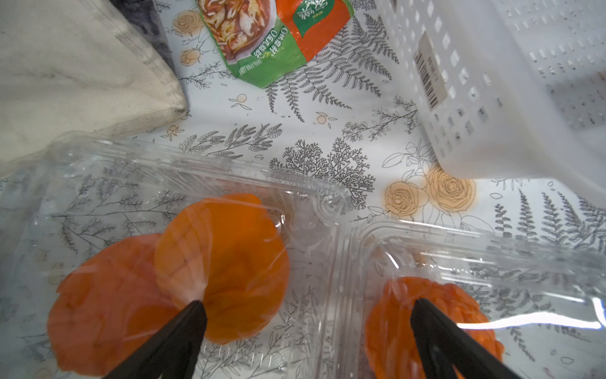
[INFO] the barcode sticker at (430,75) vert. offset from the gripper axis, wrist cam: up by 0.087 metres
[INFO] the white basket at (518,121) in-plane gripper correction: right by 0.070 metres, up by 0.075 metres
[INFO] the barcode sticker at (430,75) horizontal side vs hand: right
[INFO] the barcode sticker at (430,75) camera depth: 0.135 metres
